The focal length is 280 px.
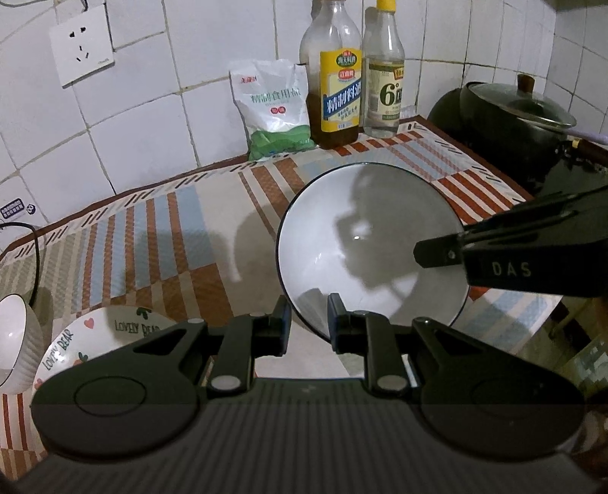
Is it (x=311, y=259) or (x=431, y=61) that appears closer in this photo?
(x=311, y=259)

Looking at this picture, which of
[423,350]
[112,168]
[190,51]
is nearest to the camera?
[423,350]

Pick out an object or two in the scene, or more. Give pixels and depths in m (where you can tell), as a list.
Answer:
- plate [102, 330]: 0.189 m
- dark pot [509, 117]: 0.367 m
- small ribbed bowl [15, 342]
- big bowl [374, 247]: 0.204 m

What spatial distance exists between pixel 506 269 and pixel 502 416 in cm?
6.9

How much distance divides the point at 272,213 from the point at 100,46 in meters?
0.333

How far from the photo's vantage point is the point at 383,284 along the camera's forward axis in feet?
0.643

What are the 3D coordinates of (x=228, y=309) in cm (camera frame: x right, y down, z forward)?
(-7.2, 7.0, 25.0)

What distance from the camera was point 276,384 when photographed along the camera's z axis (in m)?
0.058

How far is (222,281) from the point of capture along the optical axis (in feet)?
0.893

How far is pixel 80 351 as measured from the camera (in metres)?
0.177

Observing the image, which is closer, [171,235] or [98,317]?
[98,317]

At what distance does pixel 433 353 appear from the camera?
0.227ft

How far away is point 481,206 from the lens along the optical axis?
0.341 m

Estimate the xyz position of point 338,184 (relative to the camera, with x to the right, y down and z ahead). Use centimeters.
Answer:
(2.2, -3.4, 18.9)

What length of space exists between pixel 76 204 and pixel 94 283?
187 mm

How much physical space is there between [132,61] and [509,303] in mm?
541

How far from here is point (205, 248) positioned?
30.4 cm

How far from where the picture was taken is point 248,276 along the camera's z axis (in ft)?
0.909
